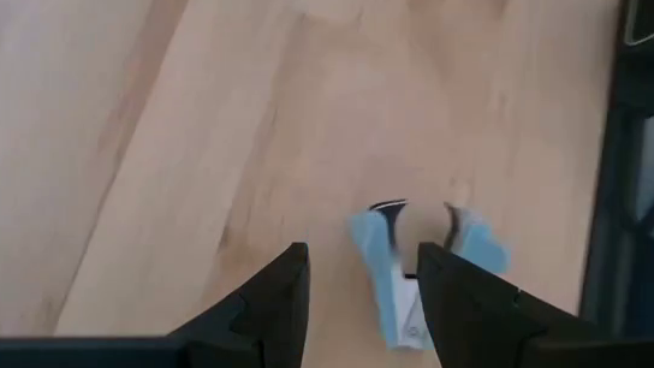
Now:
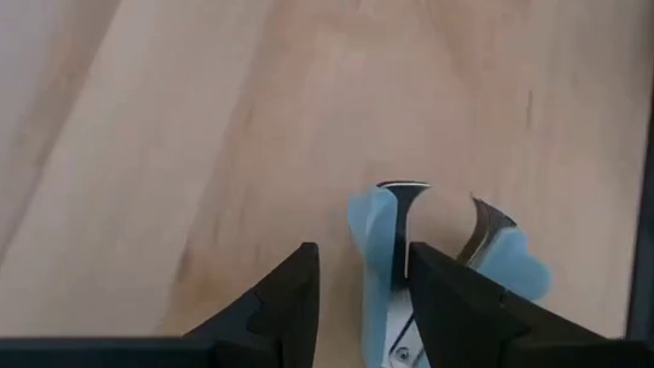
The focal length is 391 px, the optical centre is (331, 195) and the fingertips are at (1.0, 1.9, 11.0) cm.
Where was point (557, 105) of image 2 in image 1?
[524, 105]
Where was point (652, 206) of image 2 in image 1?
[606, 192]
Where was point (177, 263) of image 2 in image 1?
[220, 240]
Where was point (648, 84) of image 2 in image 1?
[604, 85]
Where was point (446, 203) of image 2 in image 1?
[425, 208]
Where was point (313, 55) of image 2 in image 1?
[322, 73]
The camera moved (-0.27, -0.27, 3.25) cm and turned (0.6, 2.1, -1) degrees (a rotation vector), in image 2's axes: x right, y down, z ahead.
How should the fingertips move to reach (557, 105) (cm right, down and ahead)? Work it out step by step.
In image 1: (524, 105)
Lens distortion: small
Without the rotation = (524, 105) rotated by (-0.6, -2.1, 1) degrees = (508, 114)
Parallax in x = 508 - 557 = -49 px
Pixels from centre = 508 - 331 = 177 px
Depth = (focal length · move right - pixels from centre · move ahead) / parallax = (391 · (-0.27) - 177 · 3.25) / (-49) = (-105.57 - 575.25) / (-49) = -680.82 / (-49) = 13.9 cm
Right of the camera = (x - centre x) · depth / focal length = (557 - 331) · 13.9 / 391 = 8.0 cm
Down from the camera = (y - centre y) · depth / focal length = (105 - 195) · 13.9 / 391 = -3.2 cm
From the fingertips = (right, down, depth) - fingertips = (8.0, -3.2, 13.9) - (1.0, 1.9, 11.0) = (7.0, -5.1, 2.9) cm
Would the fingertips close on that exact spot? no
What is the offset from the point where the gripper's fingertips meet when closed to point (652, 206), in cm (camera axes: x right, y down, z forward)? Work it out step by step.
In image 1: (606, 192)
Lens distortion: small
Without the rotation = (606, 192) rotated by (-0.6, -2.1, 1) degrees = (585, 201)
Parallax in x = 585 - 652 = -67 px
Pixels from centre = 585 - 331 = 254 px
Depth = (focal length · move right - pixels from centre · move ahead) / parallax = (391 · (-0.27) - 254 · 3.25) / (-67) = (-105.57 - 825.5) / (-67) = -931.07 / (-67) = 13.9 cm
Right of the camera ≈ 11.6 cm
Down from the camera ≈ 0.4 cm
From the fingertips = (right, down, depth) - fingertips = (11.6, 0.4, 13.9) - (1.0, 1.9, 11.0) = (10.6, -1.5, 2.9) cm
Would the fingertips close on that exact spot? no
